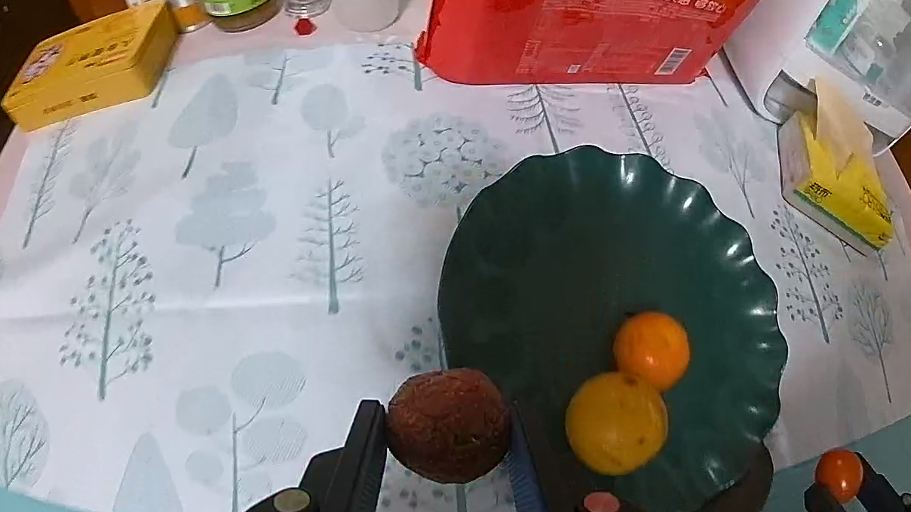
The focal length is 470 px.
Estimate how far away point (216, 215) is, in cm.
29.0
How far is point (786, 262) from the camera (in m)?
0.31
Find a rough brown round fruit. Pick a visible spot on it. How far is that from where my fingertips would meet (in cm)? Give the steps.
Where the fingertips would meet: at (437, 419), depth: about 13.1 cm
Rough brown round fruit: at (447, 421), depth: about 11.2 cm
Forward = object depth - fingertip depth = 11.2 - 13.1 = -1.9 cm
Right of the fingertips: about 0.3 cm
Down from the fingertips: about -0.4 cm
Distance = sqrt(forward^2 + right^2 + down^2) = sqrt((-1.9)^2 + 0.3^2 + (-0.4)^2) = 2.0 cm
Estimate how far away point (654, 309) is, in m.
0.28
